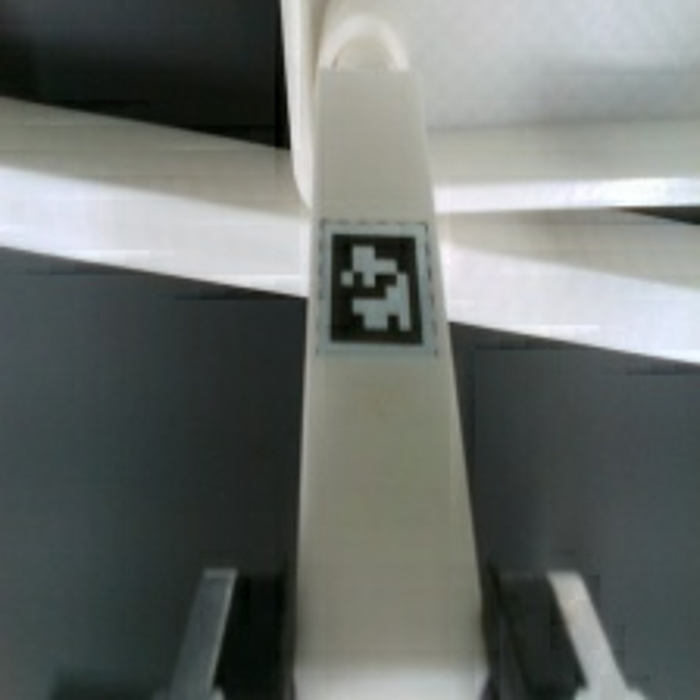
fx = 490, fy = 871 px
<question>Check whether pixel column 54, row 595 lies at a greater depth than pixel column 260, row 173.</question>
<answer>Yep.</answer>
<question>distance pixel column 632, row 620 and pixel column 260, row 173
Reply in plain English.</question>
<answer>roughly 11.4 inches</answer>
<question>is pixel column 201, row 226 closer than 13 inches to the camera</question>
<answer>Yep.</answer>
<question>From where this photo was taken, how far away is pixel column 14, row 607? Reply in plain English.</question>
<answer>Its depth is about 12.9 inches.</answer>
<question>What is the depth value of pixel column 207, row 504? Reply in plain English.</question>
<answer>Its depth is about 11.4 inches.</answer>
